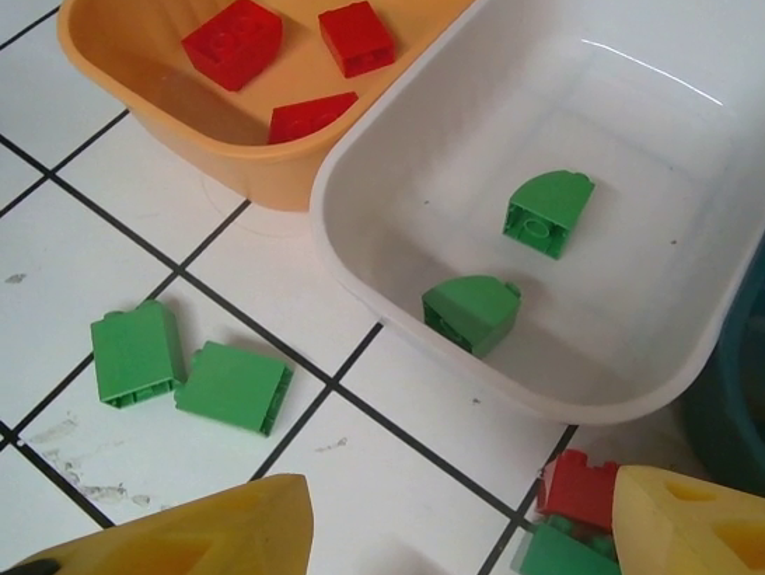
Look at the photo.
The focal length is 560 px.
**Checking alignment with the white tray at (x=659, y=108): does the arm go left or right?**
Right

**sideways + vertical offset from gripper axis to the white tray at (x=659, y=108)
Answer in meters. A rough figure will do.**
Right 0.12 meters; up 0.03 meters

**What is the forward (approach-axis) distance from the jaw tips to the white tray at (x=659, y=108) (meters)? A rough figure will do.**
0.26 meters

